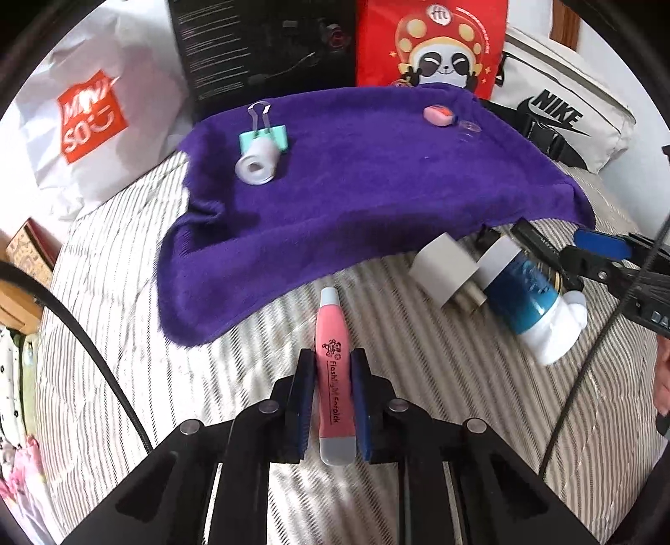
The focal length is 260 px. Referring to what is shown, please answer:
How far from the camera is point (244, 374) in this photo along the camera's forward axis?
12.1 centimetres

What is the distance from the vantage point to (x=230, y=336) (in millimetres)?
132

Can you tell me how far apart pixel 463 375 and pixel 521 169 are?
0.239 m

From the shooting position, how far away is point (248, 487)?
40 mm

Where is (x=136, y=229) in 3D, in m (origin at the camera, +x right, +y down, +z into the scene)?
(-0.185, -0.045, 0.186)

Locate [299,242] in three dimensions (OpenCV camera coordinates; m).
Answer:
(-0.017, -0.015, 0.126)

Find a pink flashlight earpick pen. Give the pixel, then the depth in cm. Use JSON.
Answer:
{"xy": [333, 361], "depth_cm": 11.0}

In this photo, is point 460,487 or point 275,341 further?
point 275,341

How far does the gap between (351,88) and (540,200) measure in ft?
0.743

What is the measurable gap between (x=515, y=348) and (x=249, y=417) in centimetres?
14.6

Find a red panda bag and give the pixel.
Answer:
[432, 42]

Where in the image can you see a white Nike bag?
(562, 121)

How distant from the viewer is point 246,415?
67mm

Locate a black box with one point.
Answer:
(268,46)

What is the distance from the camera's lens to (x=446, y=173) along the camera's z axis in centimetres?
19.9

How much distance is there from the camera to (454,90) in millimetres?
252

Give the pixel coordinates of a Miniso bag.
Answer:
(88, 121)

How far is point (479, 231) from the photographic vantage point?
0.533ft

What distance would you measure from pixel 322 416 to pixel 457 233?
0.135 metres

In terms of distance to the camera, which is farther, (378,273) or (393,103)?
(393,103)

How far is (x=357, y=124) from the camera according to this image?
245mm

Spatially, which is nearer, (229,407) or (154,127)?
(229,407)

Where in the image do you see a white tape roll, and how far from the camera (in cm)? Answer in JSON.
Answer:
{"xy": [256, 162], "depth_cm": 17.7}
